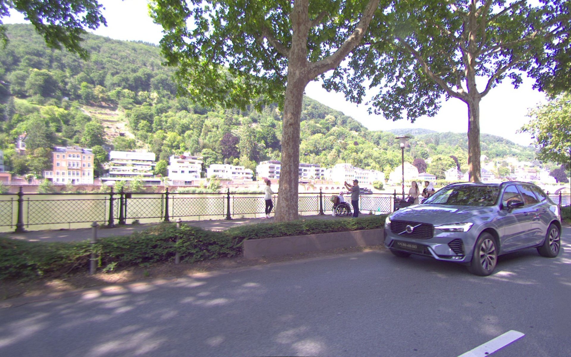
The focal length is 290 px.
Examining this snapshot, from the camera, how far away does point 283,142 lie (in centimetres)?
865

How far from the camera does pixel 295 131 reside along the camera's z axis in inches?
346

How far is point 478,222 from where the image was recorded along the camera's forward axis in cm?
528

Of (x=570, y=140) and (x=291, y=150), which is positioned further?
(x=570, y=140)

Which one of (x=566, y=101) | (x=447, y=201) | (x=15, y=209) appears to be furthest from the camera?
(x=566, y=101)

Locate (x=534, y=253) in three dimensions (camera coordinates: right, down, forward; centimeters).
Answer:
(549, 156, 650)

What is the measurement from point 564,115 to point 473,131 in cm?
2193

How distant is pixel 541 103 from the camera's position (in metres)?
34.2

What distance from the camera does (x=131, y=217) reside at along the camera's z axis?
10.7 m

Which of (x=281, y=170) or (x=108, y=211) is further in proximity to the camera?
(x=108, y=211)

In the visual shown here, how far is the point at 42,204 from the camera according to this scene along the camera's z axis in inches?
348

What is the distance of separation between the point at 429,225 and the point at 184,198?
29.9 feet

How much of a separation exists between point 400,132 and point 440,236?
9080 mm

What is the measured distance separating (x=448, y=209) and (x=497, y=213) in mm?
871

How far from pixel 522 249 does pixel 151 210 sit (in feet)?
37.6

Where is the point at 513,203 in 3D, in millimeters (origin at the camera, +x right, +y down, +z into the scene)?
(4537, 434, 5873)

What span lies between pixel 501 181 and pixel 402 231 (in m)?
2.60

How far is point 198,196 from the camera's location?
1207cm

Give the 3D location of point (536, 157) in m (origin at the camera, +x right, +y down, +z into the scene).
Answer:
(31.65, -2.85, 37.26)

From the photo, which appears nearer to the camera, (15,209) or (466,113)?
(15,209)

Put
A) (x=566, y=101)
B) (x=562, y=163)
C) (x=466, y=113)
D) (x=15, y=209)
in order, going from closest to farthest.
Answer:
(x=15, y=209) → (x=466, y=113) → (x=566, y=101) → (x=562, y=163)

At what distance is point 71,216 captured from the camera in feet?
30.3

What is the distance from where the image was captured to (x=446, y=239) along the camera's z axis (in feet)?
17.5
